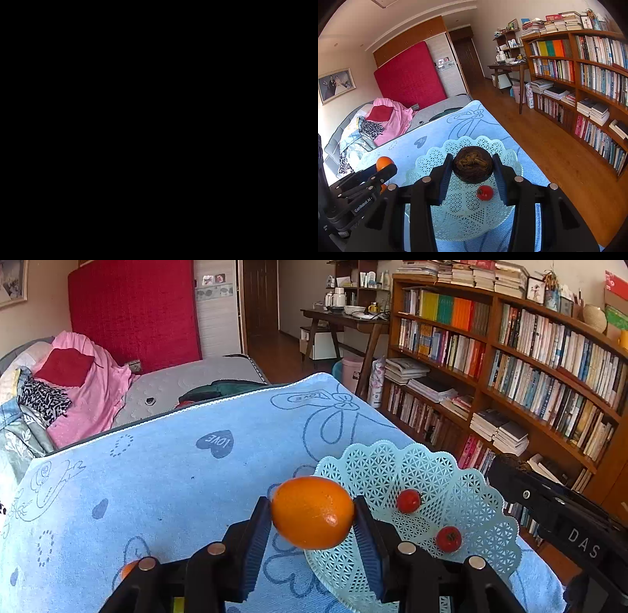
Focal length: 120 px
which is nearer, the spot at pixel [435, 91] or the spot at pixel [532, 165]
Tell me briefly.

Going with the spot at pixel [532, 165].

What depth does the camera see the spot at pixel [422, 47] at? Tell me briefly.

About 2.35m from the camera.

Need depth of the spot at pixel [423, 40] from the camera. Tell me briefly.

About 2.46m from the camera.

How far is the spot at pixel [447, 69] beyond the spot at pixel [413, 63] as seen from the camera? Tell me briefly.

Close to 0.54m.

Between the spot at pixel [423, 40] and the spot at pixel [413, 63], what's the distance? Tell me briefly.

Around 0.79m.

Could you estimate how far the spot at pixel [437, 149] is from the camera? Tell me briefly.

0.27m or so.

